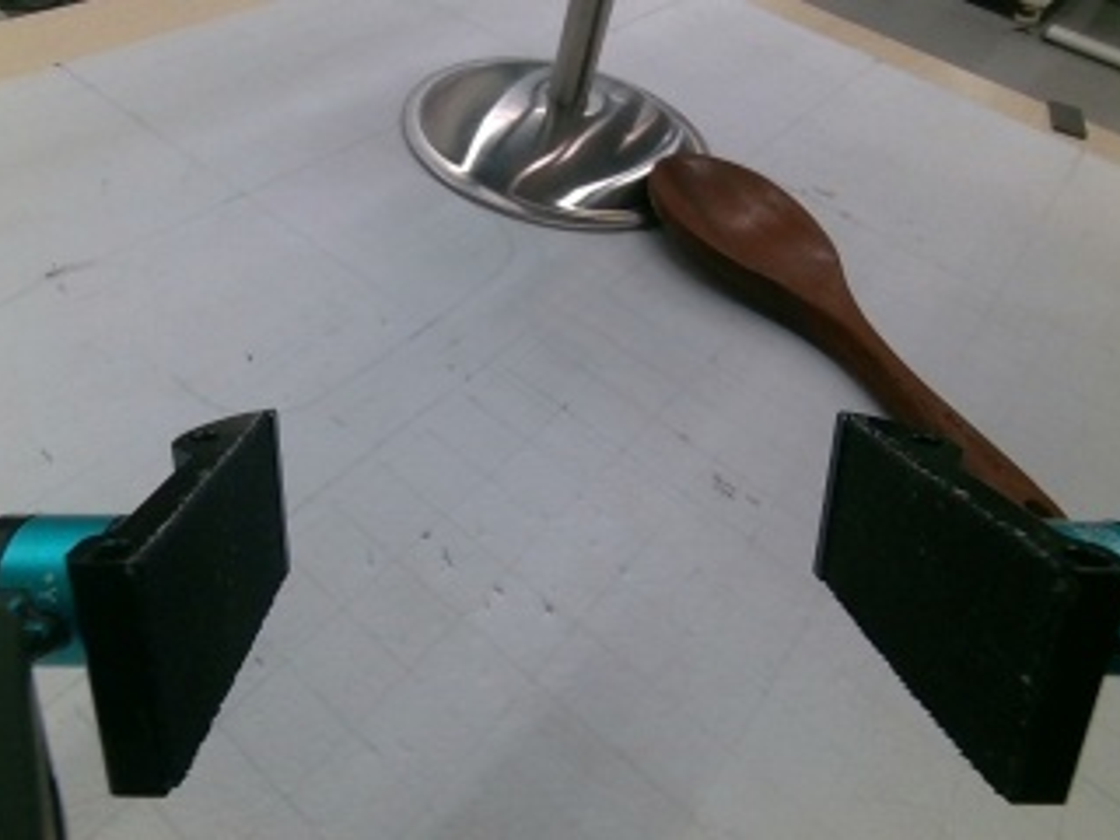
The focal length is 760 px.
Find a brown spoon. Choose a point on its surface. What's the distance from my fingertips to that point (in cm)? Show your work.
Where the fingertips would meet: at (544, 470), depth ≈ 11.4 cm
Brown spoon: at (733, 218), depth ≈ 31.4 cm
Forward = object depth - fingertip depth = 31.4 - 11.4 = 20.0 cm
Right of the fingertips ≈ 9.5 cm
Down from the fingertips ≈ -9.1 cm
Total distance = sqrt(forward^2 + right^2 + down^2) = sqrt(20.0^2 + 9.5^2 + (-9.1)^2) = 23.9 cm
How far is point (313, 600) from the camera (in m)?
0.197
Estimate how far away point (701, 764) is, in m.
0.183
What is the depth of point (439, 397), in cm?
24.7
